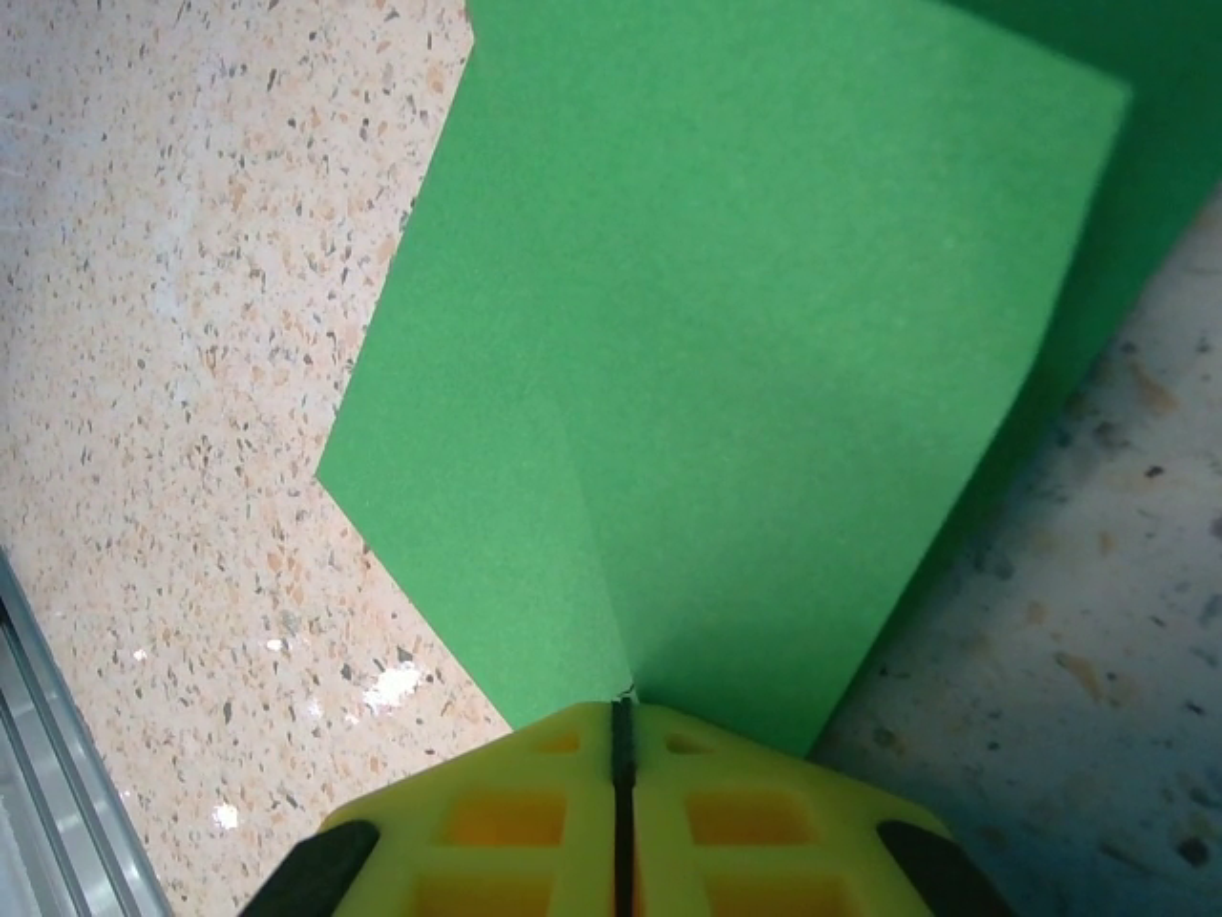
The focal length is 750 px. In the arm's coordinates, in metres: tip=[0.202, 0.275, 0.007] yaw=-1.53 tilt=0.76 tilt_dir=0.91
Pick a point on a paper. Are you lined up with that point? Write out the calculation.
Paper: pixel (764, 344)
Spot straight below the gripper: (627, 742)
Error right in the image ≈ 0.021 m
Error up in the image ≈ 0.047 m
Image right, in the arm's axes = (cos(yaw), sin(yaw)) = (cos(-1.53), sin(-1.53)) = (0.041, -0.999)
Image up, in the arm's axes = (-sin(yaw), cos(yaw)) = (0.999, 0.041)
Move = error right * image right + error up * image up = 0.021 * (0.041, -0.999) + 0.047 * (0.999, 0.041) = (0.048, -0.019) m
Goal = tip + move = (0.202, 0.275) + (0.048, -0.019) = (0.250, 0.256) m
Distance to move = sqrt(0.048^2 + (-0.019)^2) = 0.052 m
Lined up (within 0.02 m)? 0.052 >= 0.02, so no
